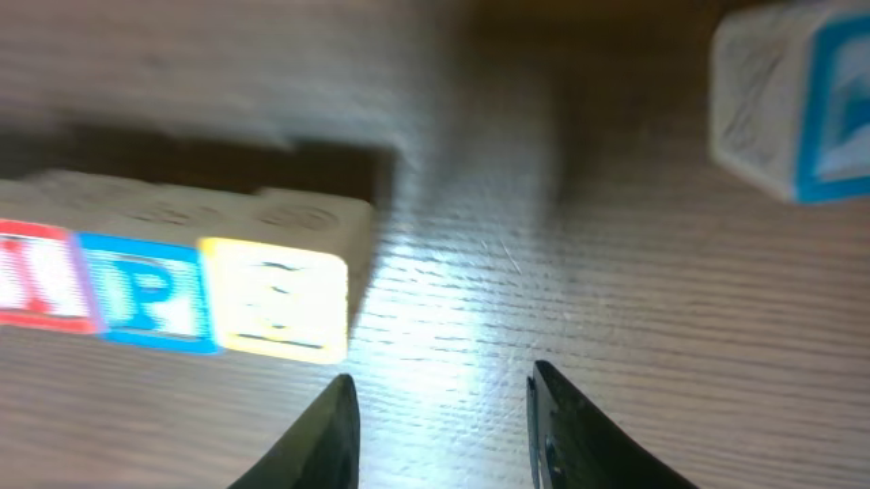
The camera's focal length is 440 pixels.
true width of the yellowish cube at (279,299) - 31 millimeters
